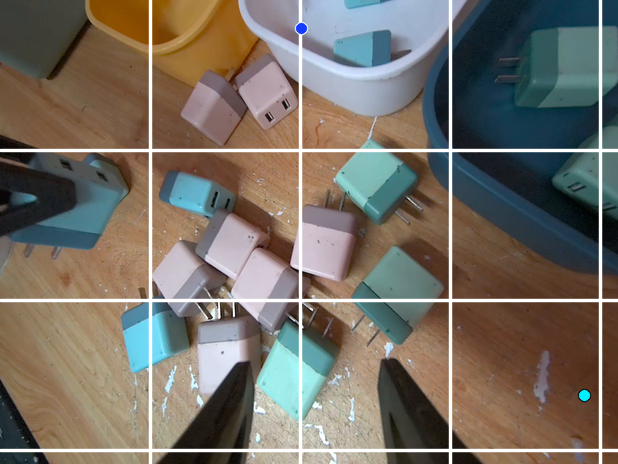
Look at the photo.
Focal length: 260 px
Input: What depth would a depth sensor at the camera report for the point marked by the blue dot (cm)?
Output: The camera is 25.1 centimeters from the point marked by the blue dot.
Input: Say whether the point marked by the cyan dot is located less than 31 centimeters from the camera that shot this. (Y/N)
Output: Y
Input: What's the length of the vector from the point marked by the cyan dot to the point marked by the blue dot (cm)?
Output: My estimate is 33.9 centimeters.
